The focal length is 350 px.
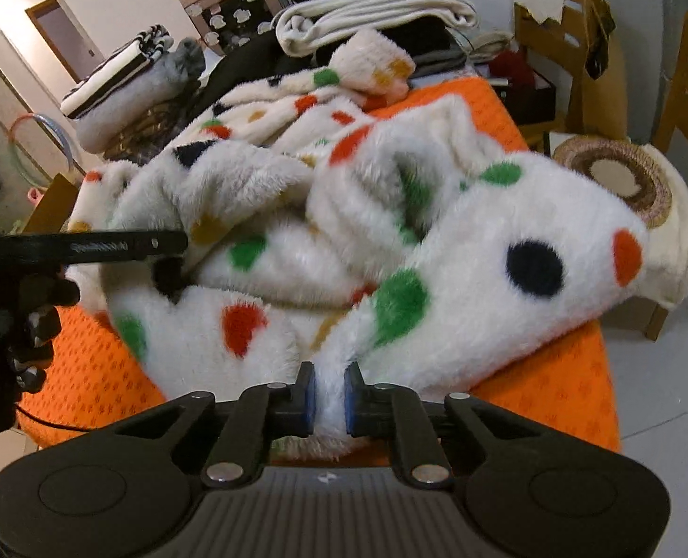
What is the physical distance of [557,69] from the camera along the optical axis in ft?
2.639

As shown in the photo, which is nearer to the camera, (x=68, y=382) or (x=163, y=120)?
(x=68, y=382)

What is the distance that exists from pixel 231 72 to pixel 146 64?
6.90 inches

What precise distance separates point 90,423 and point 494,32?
136.0 centimetres

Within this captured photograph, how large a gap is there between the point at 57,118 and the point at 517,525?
3.293 metres

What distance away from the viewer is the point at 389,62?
0.419 metres

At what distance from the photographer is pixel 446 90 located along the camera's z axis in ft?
1.474

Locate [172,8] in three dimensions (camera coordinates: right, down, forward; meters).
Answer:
(-0.611, -1.002, 0.878)

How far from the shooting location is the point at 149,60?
1.620 feet

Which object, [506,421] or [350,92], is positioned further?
[350,92]

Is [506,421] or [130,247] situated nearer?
[506,421]

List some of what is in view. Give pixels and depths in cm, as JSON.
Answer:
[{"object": "orange-covered tabletop", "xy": [551, 385], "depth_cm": 20.5}]

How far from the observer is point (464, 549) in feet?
0.120

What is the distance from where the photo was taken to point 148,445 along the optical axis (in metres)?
0.057

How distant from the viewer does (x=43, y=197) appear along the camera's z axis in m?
0.622

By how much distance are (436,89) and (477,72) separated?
0.096m

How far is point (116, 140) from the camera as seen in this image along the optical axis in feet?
1.936

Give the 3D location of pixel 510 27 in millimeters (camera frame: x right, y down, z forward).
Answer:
(618, -926, 927)
